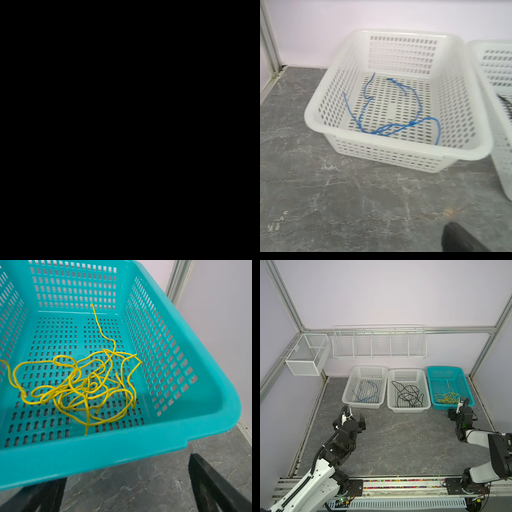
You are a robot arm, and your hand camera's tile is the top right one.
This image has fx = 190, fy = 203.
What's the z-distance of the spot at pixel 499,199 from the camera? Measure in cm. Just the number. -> 34.9
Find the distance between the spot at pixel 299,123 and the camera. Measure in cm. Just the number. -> 40.1
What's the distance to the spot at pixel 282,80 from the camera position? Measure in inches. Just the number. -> 19.8
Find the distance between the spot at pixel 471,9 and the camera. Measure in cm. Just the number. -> 50.6
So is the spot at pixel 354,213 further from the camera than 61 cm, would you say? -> Nope
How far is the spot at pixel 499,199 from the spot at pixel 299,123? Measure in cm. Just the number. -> 38.9
